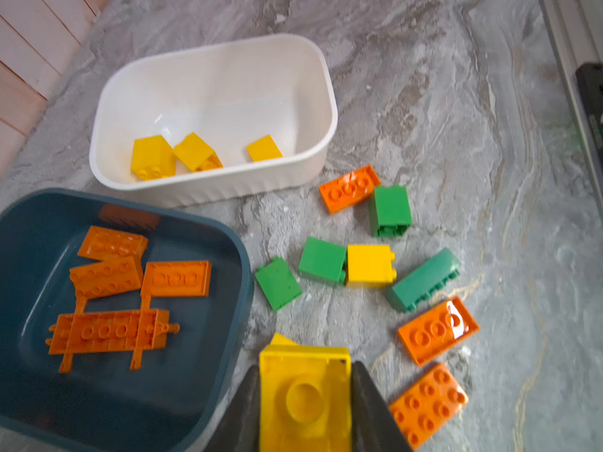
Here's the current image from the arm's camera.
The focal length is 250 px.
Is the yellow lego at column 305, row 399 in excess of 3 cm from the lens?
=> yes
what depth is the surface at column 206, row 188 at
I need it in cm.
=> 25.7 cm
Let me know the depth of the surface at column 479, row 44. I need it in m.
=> 0.361 m
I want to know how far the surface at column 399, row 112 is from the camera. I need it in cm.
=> 32.7 cm
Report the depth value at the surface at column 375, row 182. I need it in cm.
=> 27.9 cm
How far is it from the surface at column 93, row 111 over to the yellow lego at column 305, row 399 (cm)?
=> 45.9 cm
